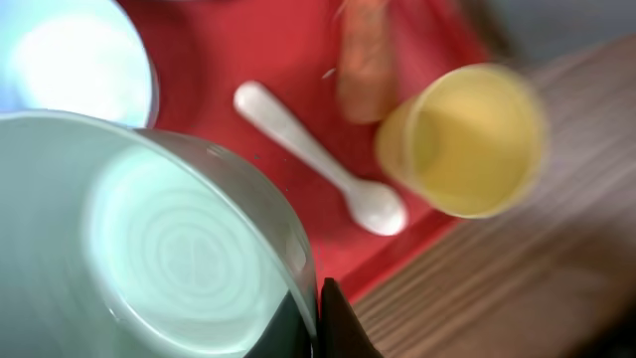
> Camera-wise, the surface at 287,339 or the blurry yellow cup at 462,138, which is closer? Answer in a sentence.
From the camera's viewpoint, the closer of the surface at 287,339 and the blurry yellow cup at 462,138 is the surface at 287,339.
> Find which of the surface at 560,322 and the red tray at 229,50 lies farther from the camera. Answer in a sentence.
As for the surface at 560,322 and the red tray at 229,50, the farther away is the surface at 560,322.
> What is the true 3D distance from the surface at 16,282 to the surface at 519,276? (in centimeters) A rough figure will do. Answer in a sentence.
Measured in 3D, the distance from the surface at 16,282 to the surface at 519,276 is 32 centimeters.
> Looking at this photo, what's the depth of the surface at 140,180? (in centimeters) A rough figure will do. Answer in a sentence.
Seen from the camera, the surface at 140,180 lies at a depth of 12 centimeters.
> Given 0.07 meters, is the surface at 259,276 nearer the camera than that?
Nope.
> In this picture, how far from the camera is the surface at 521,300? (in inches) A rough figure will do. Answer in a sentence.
The distance between the lens and the surface at 521,300 is 11 inches.
